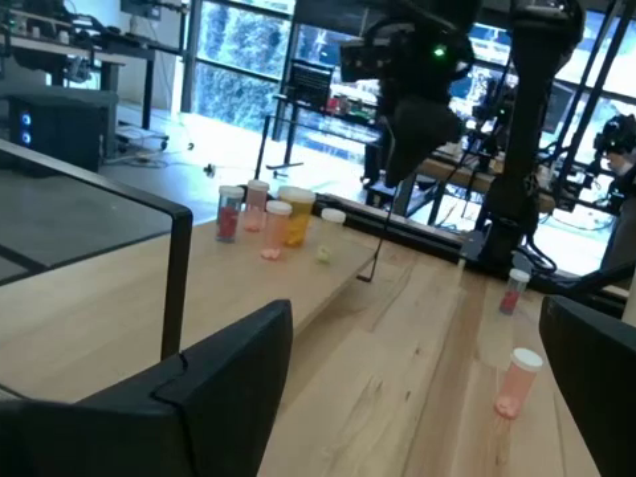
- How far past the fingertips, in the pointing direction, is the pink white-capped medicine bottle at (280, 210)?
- 372 millimetres ahead.
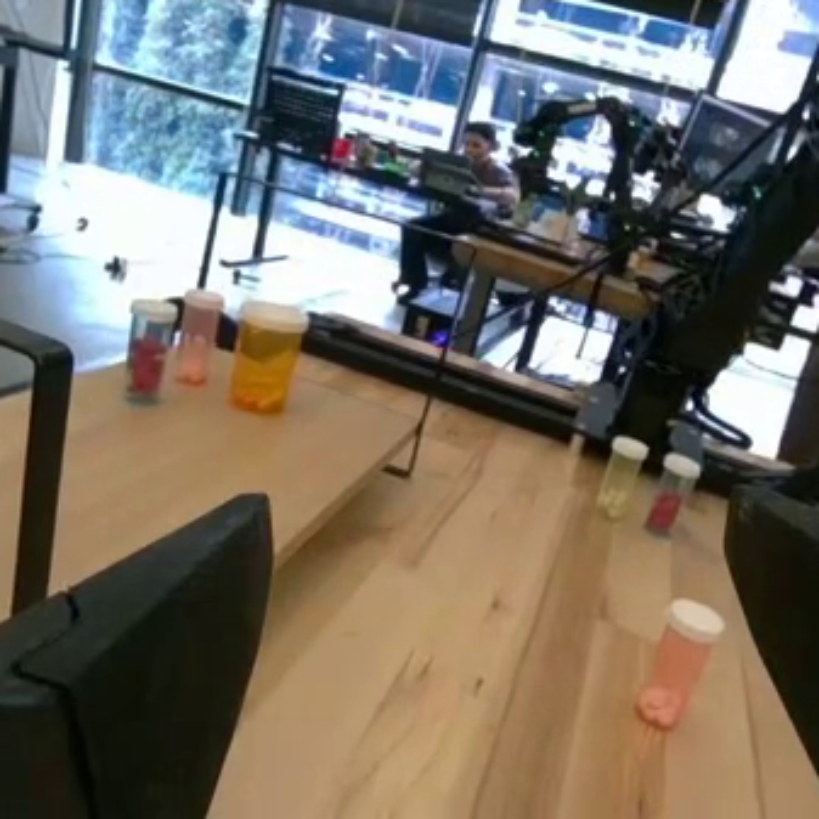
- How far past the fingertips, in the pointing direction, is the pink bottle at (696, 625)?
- 225 millimetres ahead.
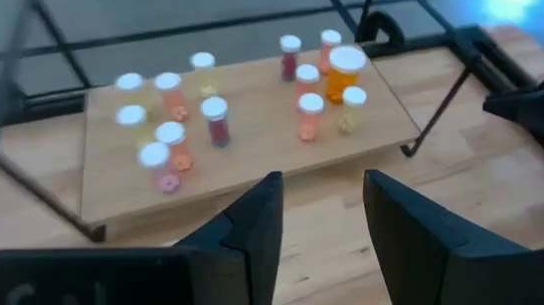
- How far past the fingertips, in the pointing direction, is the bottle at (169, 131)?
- 195 millimetres ahead.
